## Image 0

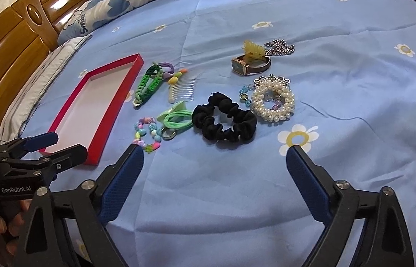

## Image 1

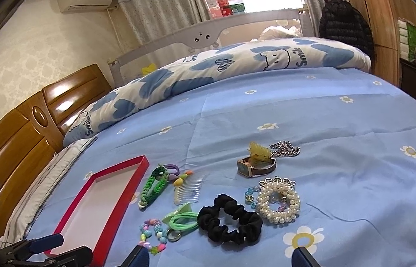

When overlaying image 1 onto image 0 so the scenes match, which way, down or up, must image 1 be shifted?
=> Up.
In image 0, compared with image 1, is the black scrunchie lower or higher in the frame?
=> Higher.
